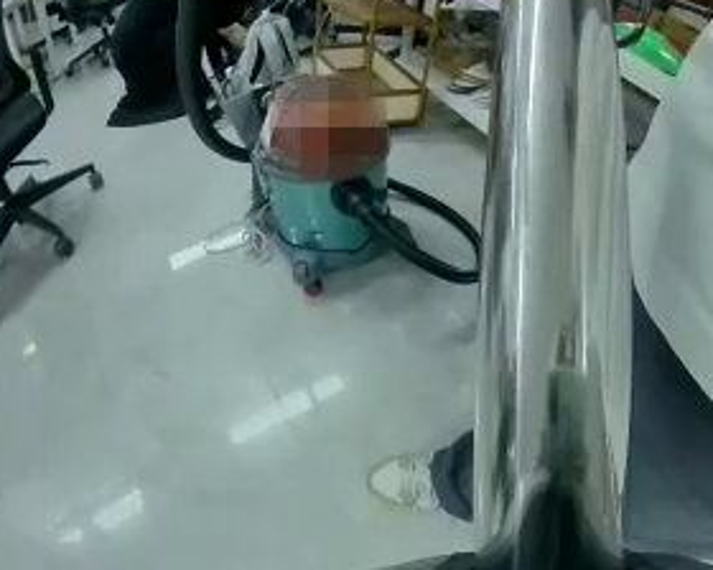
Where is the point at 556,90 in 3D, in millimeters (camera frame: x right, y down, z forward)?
(58, -68, 114)

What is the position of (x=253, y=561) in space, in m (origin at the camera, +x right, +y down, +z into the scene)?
(-0.247, 0.510, 0.690)

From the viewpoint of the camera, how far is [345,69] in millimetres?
1988

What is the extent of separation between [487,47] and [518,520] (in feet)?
5.70

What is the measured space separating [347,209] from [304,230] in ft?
0.54

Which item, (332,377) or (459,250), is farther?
(459,250)

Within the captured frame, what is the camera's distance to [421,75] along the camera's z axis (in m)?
1.65

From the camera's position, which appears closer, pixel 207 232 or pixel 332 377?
pixel 332 377

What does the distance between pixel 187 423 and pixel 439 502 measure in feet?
1.96

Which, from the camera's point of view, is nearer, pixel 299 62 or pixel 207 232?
pixel 207 232

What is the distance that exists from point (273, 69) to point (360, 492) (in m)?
1.74

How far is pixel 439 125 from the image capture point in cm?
168.7

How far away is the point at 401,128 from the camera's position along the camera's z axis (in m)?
1.67

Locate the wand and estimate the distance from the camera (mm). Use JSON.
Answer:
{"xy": [546, 334], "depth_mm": 92}

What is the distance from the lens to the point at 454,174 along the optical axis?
1.43m

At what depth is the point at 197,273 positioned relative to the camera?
121.9cm

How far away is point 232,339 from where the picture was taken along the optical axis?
3.428 ft

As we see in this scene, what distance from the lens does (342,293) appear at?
1104mm
